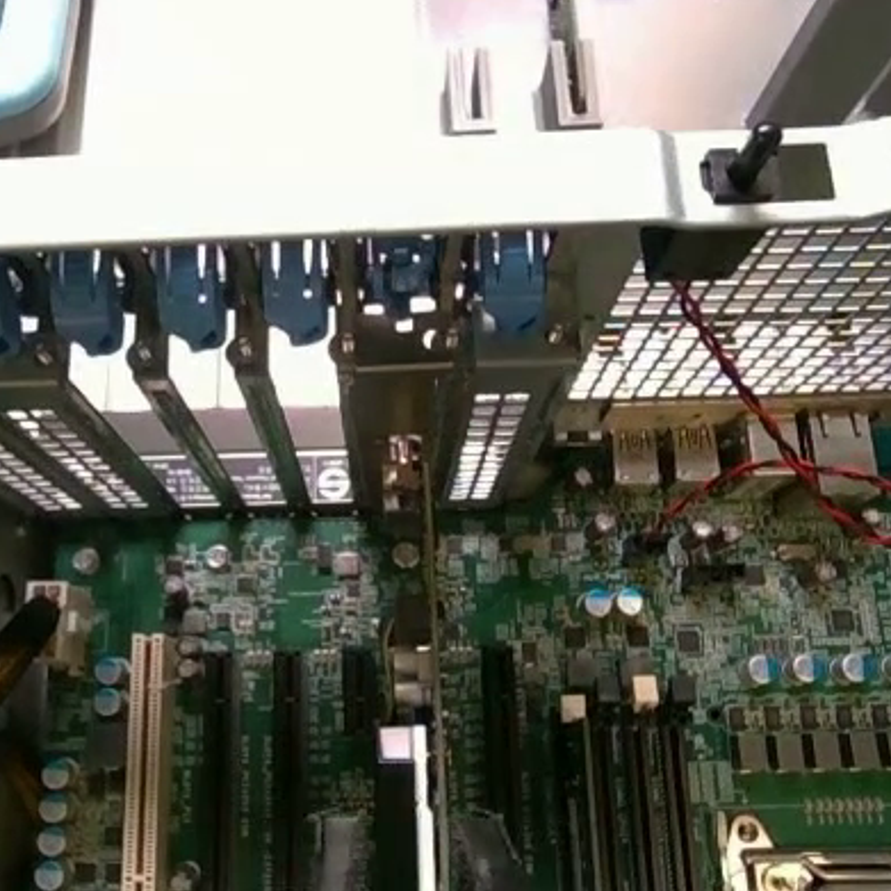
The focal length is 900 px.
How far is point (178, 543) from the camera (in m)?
0.283
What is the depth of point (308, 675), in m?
0.269
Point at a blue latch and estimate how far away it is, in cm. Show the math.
Position in the image: (90, 317)
Edge pixels: (51, 303), (121, 303)
Apparent span = 121 - 51 = 70 px
Physical span: about 1.3 cm
Distance from the camera = focal length * physical span / apparent span = 900 * 1.3 / 70 = 16.7 cm
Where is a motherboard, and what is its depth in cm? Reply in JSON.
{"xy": [762, 721], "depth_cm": 25.9}
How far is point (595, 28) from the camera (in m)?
0.344
